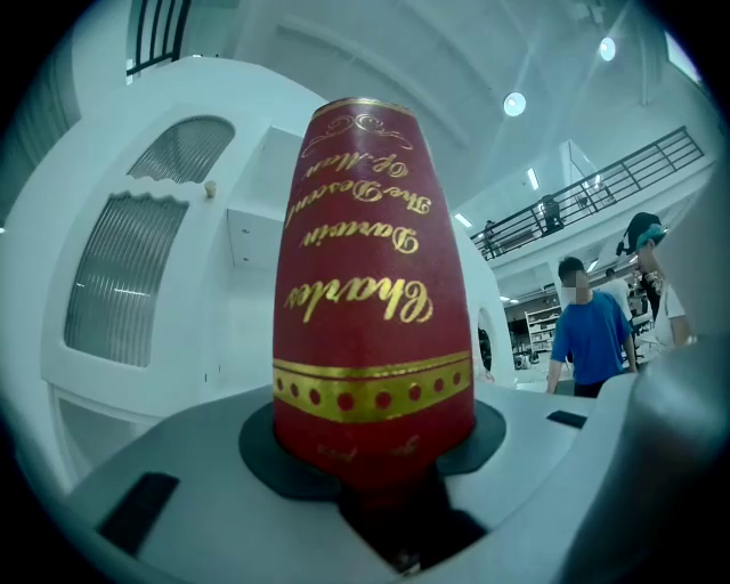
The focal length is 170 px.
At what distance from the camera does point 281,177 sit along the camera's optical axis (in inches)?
18.66

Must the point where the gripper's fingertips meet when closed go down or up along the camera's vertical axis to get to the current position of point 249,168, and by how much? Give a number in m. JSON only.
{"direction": "up", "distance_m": 0.326}

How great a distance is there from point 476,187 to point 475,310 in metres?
5.356

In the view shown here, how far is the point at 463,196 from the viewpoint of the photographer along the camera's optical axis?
4.883 metres

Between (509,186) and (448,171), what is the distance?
1.941 meters

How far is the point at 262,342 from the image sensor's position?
398 millimetres

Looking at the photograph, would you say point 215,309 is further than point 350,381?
Yes

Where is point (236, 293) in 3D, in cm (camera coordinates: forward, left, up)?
(39.1, 34.2, -0.9)

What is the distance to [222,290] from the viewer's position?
12.18 inches

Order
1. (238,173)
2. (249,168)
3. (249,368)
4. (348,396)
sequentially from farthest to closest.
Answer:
1. (249,368)
2. (249,168)
3. (238,173)
4. (348,396)

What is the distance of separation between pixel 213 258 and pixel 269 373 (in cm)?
31.4

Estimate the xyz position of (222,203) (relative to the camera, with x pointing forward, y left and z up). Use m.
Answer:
(0.214, 0.234, 0.141)

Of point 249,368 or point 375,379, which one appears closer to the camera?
point 375,379

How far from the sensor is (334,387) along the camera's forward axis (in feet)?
0.120

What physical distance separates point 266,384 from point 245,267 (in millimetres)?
314

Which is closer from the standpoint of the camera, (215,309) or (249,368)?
(215,309)

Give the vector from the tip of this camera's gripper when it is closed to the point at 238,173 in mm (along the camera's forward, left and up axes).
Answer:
(130, 245, 270)

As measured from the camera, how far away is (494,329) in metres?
1.338

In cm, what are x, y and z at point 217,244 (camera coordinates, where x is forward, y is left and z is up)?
(22.3, 24.2, 7.4)

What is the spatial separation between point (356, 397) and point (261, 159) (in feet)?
2.065

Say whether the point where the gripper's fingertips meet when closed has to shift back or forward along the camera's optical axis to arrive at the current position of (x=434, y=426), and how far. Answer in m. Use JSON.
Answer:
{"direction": "back", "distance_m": 0.072}

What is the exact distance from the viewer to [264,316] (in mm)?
419

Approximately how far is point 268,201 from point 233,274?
0.283 m

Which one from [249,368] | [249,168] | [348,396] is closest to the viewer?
[348,396]

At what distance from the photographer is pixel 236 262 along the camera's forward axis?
1.262ft

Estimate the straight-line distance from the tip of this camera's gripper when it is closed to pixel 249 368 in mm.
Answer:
418

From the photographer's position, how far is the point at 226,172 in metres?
0.224
